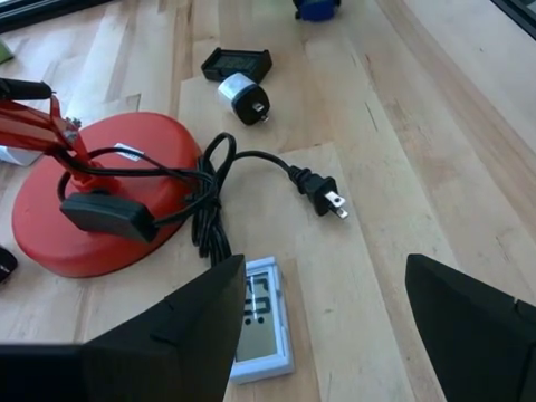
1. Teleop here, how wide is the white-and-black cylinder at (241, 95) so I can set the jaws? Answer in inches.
1 in
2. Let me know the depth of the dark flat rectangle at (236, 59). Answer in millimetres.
350 mm
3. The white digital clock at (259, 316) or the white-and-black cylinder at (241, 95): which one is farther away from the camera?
the white-and-black cylinder
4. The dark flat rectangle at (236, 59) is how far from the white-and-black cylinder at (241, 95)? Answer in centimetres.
8 cm
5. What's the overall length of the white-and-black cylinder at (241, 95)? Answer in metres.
0.05 m
